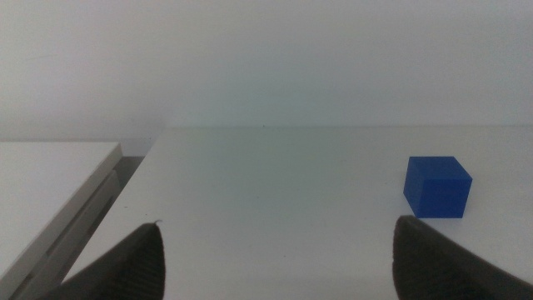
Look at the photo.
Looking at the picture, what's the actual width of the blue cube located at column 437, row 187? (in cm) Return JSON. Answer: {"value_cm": 6.9}
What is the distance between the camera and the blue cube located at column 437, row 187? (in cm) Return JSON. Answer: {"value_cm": 39.3}
